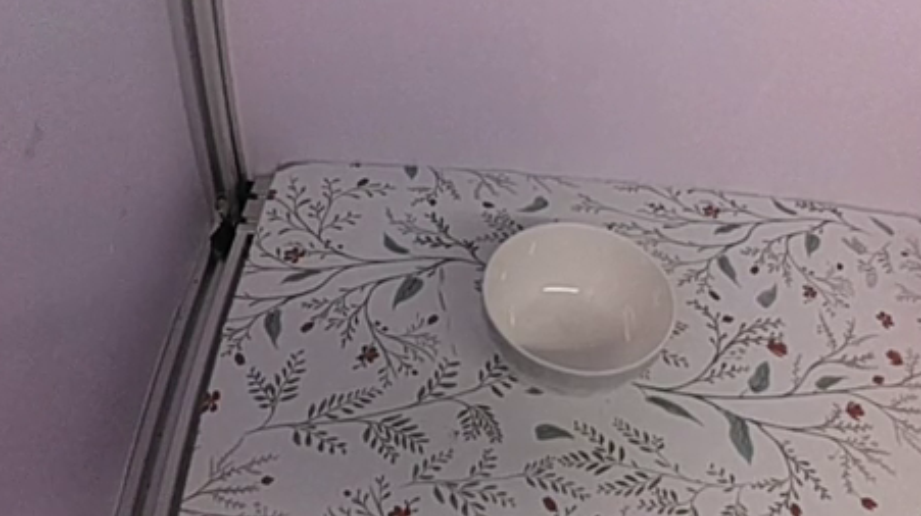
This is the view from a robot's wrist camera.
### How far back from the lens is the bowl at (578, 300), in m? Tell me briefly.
Somewhere near 0.454 m.

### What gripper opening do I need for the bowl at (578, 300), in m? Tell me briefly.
0.114 m or so.

